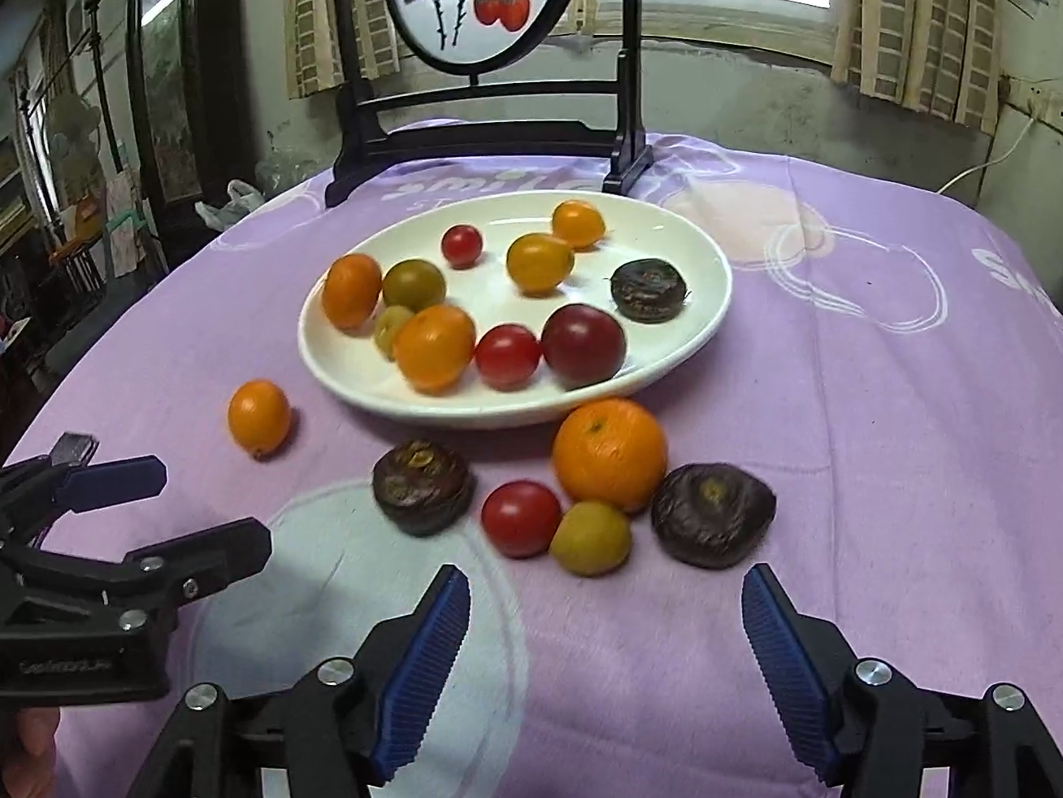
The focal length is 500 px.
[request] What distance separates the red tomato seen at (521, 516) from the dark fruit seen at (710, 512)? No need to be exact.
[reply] About 7 cm.
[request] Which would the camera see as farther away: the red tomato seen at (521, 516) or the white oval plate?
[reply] The white oval plate.
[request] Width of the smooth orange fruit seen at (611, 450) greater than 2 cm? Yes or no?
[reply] Yes.
